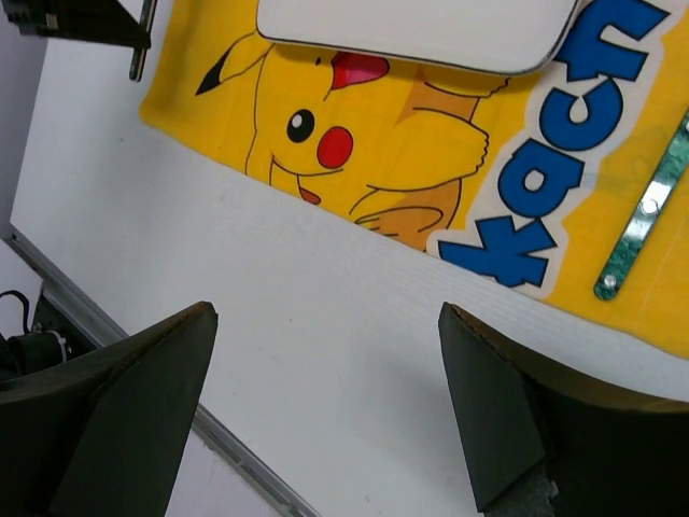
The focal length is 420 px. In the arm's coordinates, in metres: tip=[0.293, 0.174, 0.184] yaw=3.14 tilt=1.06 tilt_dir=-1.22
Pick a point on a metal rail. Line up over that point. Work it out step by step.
Metal rail: pixel (239, 455)
Spot straight below the gripper: (463, 303)
Offset right in the image ≈ -0.220 m
Offset up in the image ≈ -0.150 m
Image right, in the arm's axes = (cos(yaw), sin(yaw)) = (cos(3.14), sin(3.14)) = (-1.000, 0.002)
Image up, in the arm's axes = (-sin(yaw), cos(yaw)) = (-0.002, -1.000)
Move = offset right · image right + offset up · image up = -0.220 · (-1.000, 0.002) + (-0.150) · (-0.002, -1.000) = (0.220, 0.150) m
Goal = tip + move = (0.293, 0.174) + (0.220, 0.150) = (0.513, 0.324) m
Length of the move = √(0.220² + 0.150²) = 0.266 m
Lined up before moving (within 0.02 m)? 0.266 ≥ 0.02, so no
